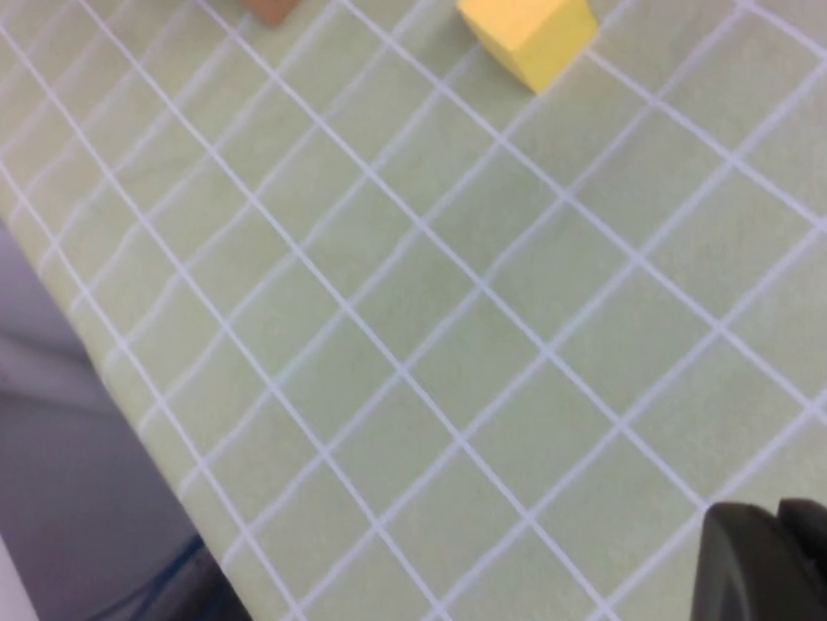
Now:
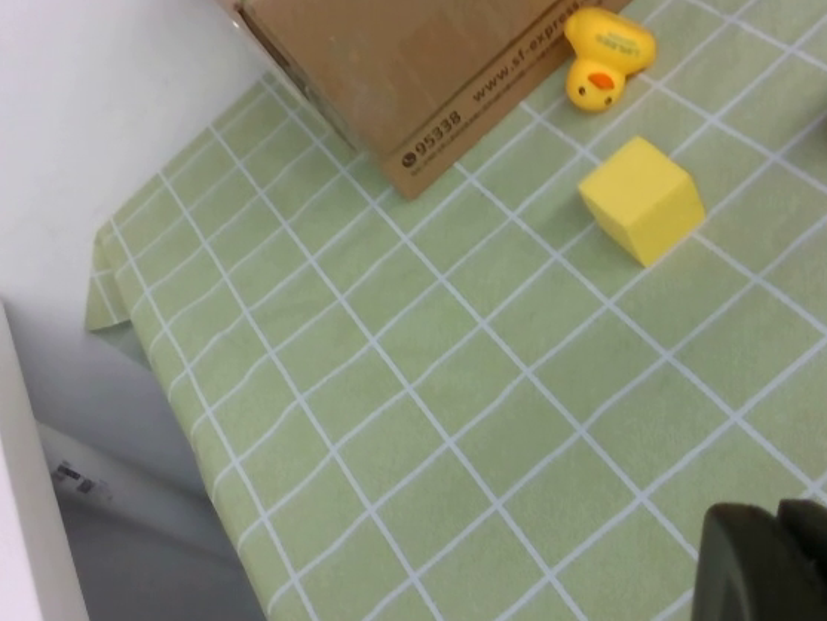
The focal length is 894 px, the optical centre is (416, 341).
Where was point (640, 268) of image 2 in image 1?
[531, 95]
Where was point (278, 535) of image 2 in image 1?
[179, 419]
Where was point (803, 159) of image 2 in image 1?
out of view
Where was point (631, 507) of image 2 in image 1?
[538, 362]
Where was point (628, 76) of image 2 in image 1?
out of view
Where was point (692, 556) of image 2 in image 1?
[600, 408]
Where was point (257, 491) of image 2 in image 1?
[150, 374]
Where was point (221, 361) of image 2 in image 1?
[90, 233]
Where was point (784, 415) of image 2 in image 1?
[688, 252]
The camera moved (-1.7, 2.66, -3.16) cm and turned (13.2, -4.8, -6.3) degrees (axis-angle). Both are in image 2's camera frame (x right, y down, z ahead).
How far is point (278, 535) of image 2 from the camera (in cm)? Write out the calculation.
Match in image 1: (179, 419)
Lens distortion: small
Corrected for the turn = (179, 419) rotated by (-13.2, 4.8, 6.3) degrees = (230, 607)
Shift in y = 607 - 535 = 72 px
Pixels from centre = 607 - 341 = 266 px
Depth = (focal length * move down - pixels from centre * move ahead) / shift = (894 * 2.66 - 266 * (-3.16)) / 72 = (2378.04 - (-840.56)) / 72 = 3218.6 / 72 = 44.7 cm
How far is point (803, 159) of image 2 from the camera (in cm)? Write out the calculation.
Match in image 1: out of view, so can't triangulate
Estimated depth ≈ 40.5 cm
